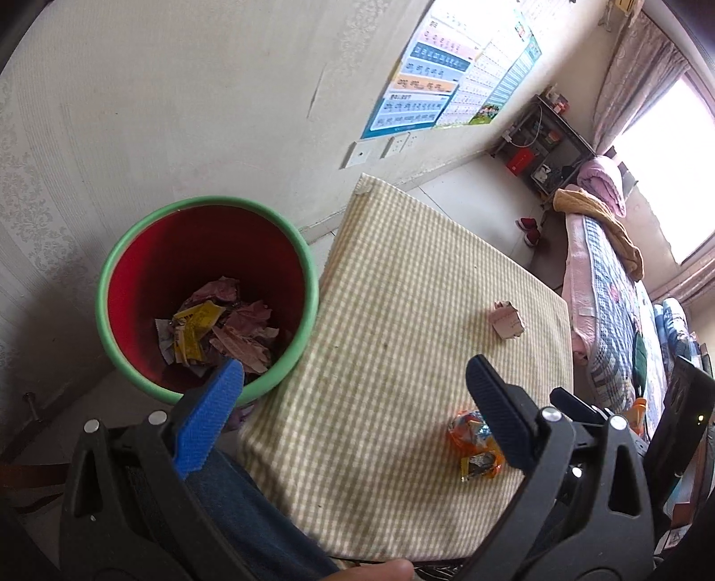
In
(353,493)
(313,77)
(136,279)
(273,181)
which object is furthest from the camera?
(273,181)

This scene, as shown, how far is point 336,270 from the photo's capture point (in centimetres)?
34.2

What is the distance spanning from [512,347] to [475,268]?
0.492ft

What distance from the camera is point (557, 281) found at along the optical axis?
83.5 cm

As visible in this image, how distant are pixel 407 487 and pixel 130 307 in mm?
390

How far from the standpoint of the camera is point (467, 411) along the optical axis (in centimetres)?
29.5

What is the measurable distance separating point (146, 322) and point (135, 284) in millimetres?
71

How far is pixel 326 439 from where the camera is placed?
0.243 metres

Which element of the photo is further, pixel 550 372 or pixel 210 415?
pixel 550 372

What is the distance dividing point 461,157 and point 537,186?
3.648 ft

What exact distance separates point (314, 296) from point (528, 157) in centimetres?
244.9

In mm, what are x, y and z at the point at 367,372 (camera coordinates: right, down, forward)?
(13, 102, 291)

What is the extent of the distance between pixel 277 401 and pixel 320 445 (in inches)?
2.46

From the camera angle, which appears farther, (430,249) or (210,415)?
(430,249)

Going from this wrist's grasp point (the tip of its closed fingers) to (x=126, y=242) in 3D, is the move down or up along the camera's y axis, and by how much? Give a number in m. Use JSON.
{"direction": "up", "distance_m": 0.077}

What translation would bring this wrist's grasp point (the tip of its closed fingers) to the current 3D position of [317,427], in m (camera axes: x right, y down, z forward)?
(-0.038, 0.112, 0.115)

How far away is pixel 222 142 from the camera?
342 millimetres

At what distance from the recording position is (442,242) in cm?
44.3

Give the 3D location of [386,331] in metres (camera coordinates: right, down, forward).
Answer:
(0.037, 0.061, 0.325)

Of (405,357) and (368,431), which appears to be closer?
(368,431)

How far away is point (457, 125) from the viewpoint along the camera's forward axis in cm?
98.7

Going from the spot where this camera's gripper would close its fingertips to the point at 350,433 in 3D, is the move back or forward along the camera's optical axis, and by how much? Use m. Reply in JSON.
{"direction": "forward", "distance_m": 0.121}

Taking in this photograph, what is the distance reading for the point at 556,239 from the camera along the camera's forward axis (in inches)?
46.36

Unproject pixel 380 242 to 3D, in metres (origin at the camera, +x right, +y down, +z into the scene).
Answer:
(0.035, -0.054, 0.391)

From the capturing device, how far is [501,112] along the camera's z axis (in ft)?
4.156

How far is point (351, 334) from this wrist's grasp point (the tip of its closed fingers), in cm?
18.1

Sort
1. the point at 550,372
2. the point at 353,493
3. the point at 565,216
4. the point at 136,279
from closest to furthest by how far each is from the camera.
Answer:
the point at 353,493 → the point at 136,279 → the point at 550,372 → the point at 565,216
